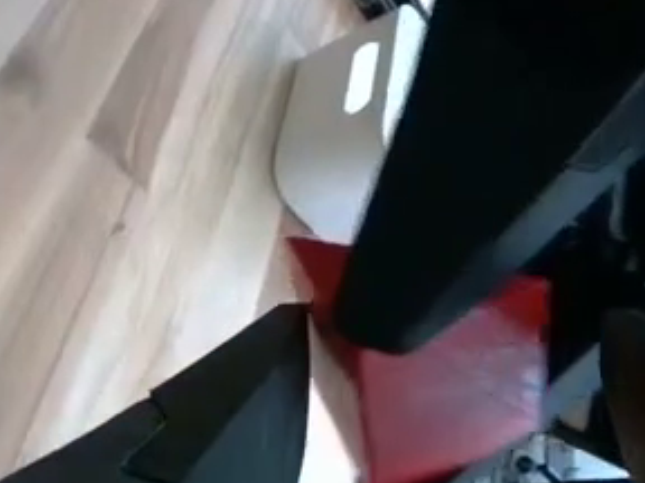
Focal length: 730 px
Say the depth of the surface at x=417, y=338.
9.1 centimeters

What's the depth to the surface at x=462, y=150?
10.2 centimeters

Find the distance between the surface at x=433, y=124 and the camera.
10.7 centimeters

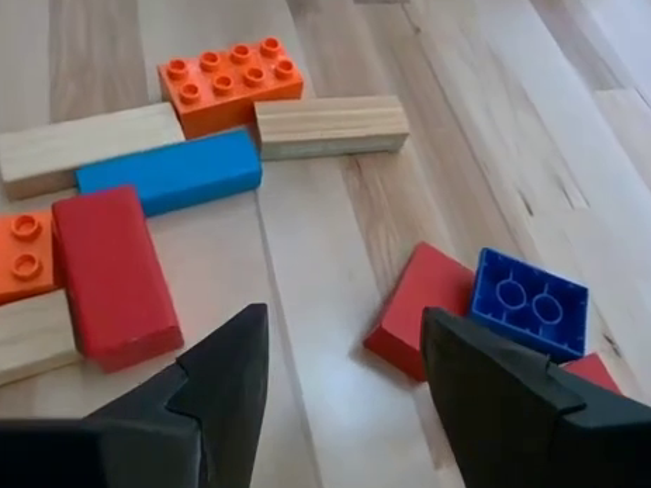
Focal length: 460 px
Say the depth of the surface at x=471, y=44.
29.2 centimeters

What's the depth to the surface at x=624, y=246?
24.1 centimeters

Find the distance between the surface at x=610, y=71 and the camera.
30.7 centimeters

